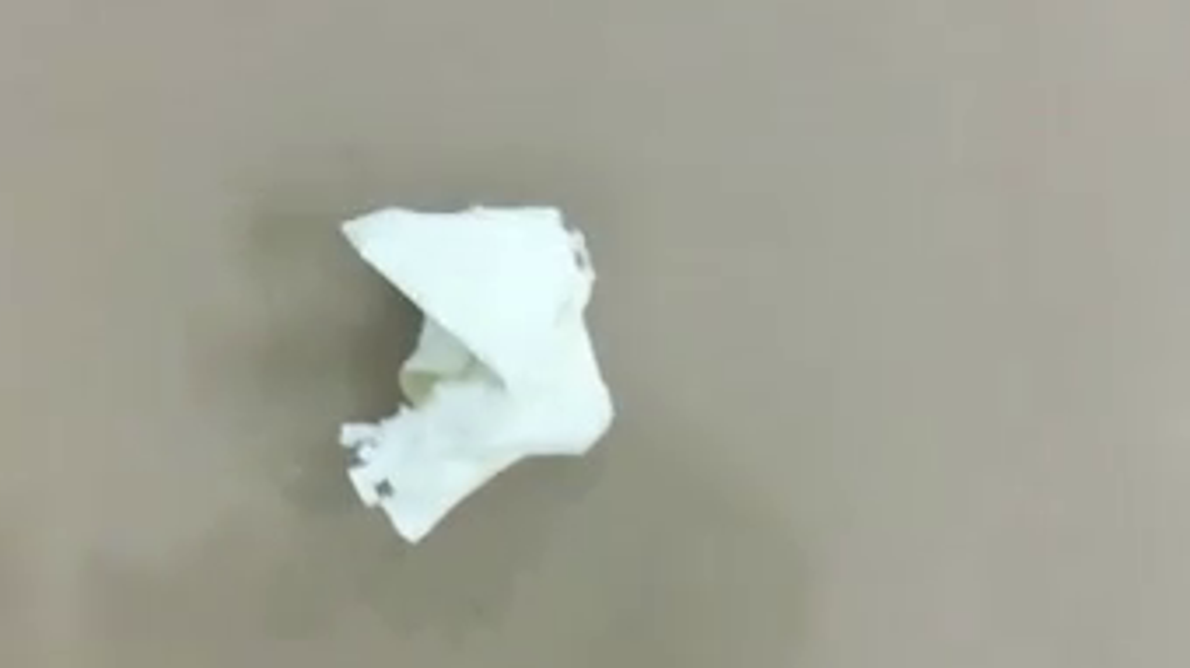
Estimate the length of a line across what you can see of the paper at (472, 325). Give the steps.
Actual size ≈ 5.6 cm
Opposite edges: (468, 211), (478, 487)
Apparent size = √((478 - 468)² + (487 - 211)²) = 276 px
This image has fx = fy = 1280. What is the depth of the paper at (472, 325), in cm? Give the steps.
Distance = focal length · actual size / apparent size = 1280 · 5.6 / 276 = 26.0 cm
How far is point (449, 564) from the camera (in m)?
0.281
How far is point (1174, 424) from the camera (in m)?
0.292
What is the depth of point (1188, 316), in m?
0.291
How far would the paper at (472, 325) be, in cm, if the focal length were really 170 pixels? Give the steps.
Distance = focal length · actual size / apparent size = 170 · 5.6 / 276 = 3.4 cm
